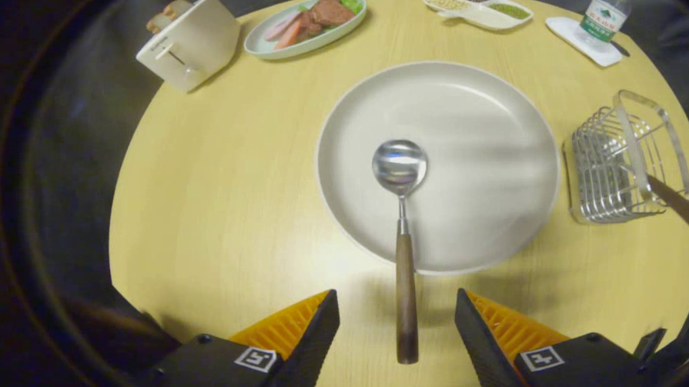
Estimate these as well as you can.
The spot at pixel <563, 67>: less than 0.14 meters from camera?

No.

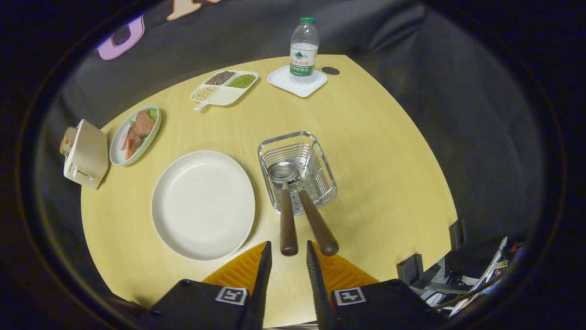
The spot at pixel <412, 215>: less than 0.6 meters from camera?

Yes.

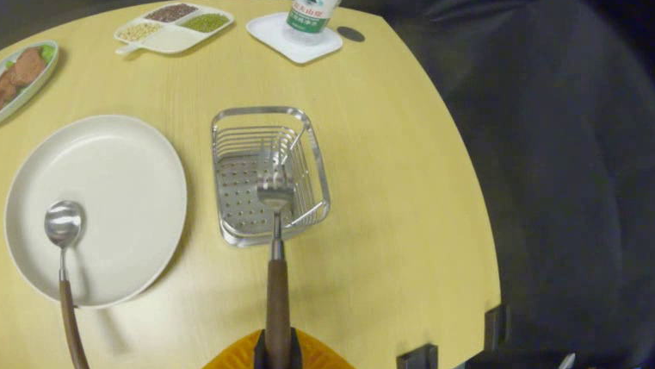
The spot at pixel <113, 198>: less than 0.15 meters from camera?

No.

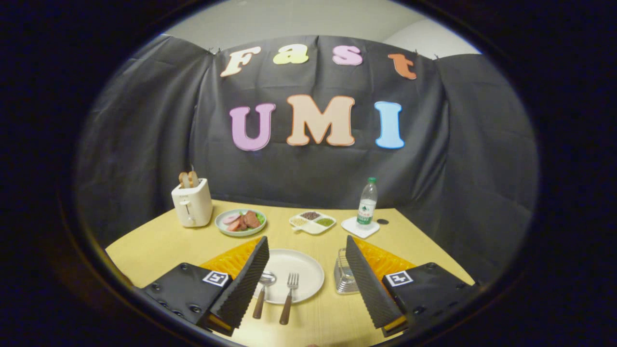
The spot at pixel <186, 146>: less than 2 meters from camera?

Yes.

